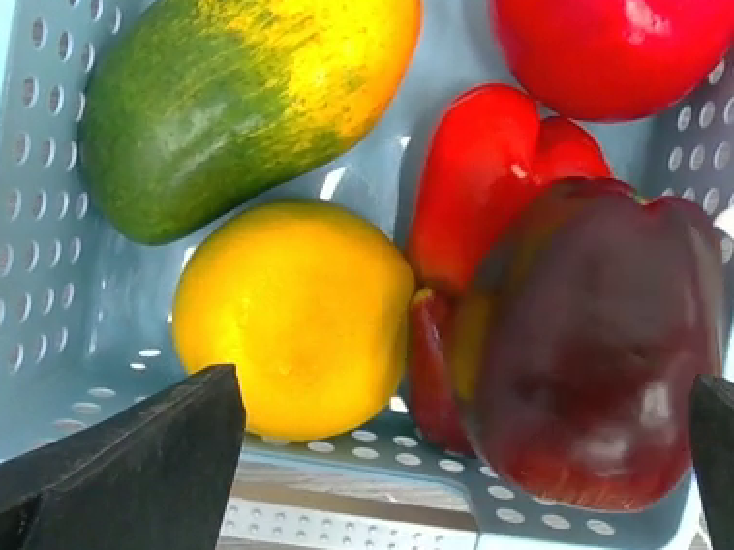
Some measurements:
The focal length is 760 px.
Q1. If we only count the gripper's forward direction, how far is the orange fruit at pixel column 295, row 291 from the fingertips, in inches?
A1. 2.4

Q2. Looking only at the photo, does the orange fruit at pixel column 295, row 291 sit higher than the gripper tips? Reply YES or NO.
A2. YES

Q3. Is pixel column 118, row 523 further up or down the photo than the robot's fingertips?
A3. down

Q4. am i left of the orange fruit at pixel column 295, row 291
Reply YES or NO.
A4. NO

